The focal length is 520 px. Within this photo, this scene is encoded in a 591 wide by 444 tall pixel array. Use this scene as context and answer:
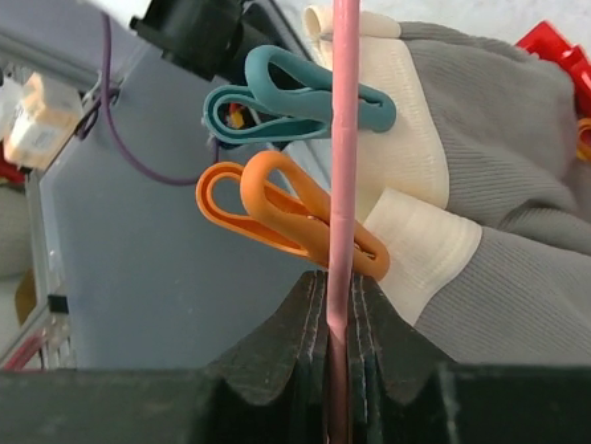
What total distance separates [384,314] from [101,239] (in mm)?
719

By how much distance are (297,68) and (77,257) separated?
0.73 metres

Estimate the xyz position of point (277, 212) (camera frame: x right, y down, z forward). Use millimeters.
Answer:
(-4, -2, 128)

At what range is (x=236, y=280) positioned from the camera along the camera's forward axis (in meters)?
0.54

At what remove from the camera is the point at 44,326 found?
78.8 centimetres

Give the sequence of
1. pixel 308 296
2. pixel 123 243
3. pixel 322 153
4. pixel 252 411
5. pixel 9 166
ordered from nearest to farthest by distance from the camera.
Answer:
pixel 252 411
pixel 308 296
pixel 322 153
pixel 123 243
pixel 9 166

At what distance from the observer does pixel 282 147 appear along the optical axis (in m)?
0.54

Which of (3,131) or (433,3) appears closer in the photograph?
(433,3)

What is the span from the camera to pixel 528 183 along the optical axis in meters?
0.19

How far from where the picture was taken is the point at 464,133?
0.18m

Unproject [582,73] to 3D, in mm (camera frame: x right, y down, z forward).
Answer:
(157, -81, 269)

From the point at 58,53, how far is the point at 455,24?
591 millimetres

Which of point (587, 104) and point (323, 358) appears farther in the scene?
point (587, 104)

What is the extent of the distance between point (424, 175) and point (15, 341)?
0.85 metres

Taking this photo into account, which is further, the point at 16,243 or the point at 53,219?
the point at 16,243

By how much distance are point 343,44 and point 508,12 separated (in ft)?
1.18

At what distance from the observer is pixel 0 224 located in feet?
7.79

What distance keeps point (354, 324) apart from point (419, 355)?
1.9cm

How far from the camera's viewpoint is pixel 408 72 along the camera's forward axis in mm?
179

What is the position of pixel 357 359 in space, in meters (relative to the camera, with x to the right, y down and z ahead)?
(0.010, 0.021, 0.082)

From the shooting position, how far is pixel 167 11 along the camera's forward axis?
0.47 meters

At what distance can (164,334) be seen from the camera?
0.61 meters

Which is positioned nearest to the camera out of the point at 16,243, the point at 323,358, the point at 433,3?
the point at 323,358
